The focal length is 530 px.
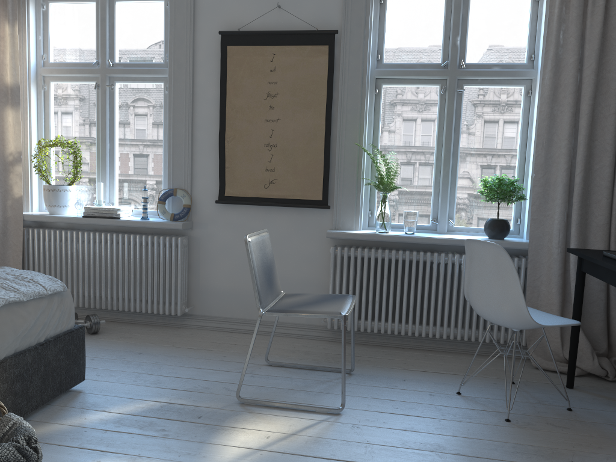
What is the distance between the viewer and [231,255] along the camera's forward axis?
3.70 m

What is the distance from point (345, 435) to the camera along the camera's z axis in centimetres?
226

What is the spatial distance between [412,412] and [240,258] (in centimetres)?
167

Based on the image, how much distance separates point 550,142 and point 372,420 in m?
1.89

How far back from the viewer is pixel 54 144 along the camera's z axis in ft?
12.5

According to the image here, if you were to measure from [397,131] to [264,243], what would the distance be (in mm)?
1344

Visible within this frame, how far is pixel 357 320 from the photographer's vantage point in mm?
3447

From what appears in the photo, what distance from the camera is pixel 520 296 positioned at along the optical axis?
7.86 feet

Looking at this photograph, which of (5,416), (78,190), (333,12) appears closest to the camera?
(5,416)

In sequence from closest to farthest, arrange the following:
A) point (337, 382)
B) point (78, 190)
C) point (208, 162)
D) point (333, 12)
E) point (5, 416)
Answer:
point (5, 416) < point (337, 382) < point (333, 12) < point (208, 162) < point (78, 190)

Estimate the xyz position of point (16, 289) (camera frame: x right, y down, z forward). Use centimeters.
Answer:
(-121, 20, 221)

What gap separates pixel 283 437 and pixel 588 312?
1.95 m

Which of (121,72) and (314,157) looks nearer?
(314,157)

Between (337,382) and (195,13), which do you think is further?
(195,13)

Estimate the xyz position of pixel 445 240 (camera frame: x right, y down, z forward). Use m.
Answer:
(0.84, 0.00, 3.26)

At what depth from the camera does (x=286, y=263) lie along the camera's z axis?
3639 millimetres

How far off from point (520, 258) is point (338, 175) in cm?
125

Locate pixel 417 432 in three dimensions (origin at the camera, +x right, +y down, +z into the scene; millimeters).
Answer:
(472, 831, 2308)

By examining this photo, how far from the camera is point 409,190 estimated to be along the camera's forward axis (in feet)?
11.7

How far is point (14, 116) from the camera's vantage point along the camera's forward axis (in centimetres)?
363

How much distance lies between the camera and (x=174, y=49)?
11.8 ft

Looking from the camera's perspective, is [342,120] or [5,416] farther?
[342,120]

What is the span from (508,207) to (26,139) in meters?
3.41
